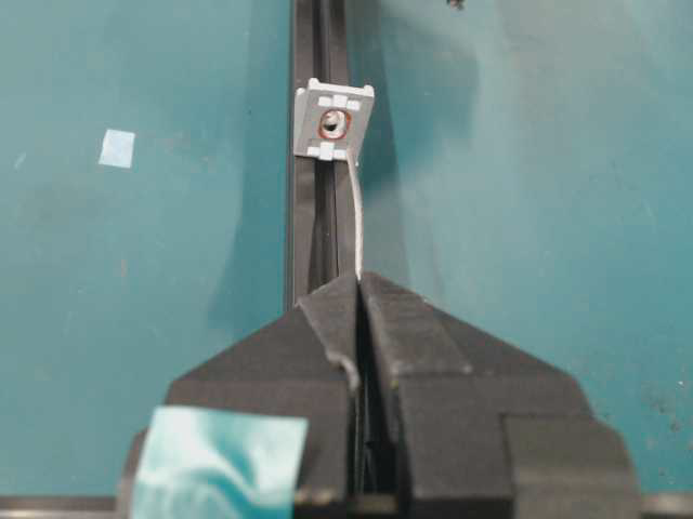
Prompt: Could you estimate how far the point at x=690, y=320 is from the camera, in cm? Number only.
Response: 26.4

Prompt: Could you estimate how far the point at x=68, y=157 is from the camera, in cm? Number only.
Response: 24.8

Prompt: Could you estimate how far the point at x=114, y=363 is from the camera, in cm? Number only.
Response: 20.6

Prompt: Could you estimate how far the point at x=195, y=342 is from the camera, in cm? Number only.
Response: 21.6

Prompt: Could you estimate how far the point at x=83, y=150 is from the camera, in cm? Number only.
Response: 25.1

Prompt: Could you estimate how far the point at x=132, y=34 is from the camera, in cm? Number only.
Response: 29.4

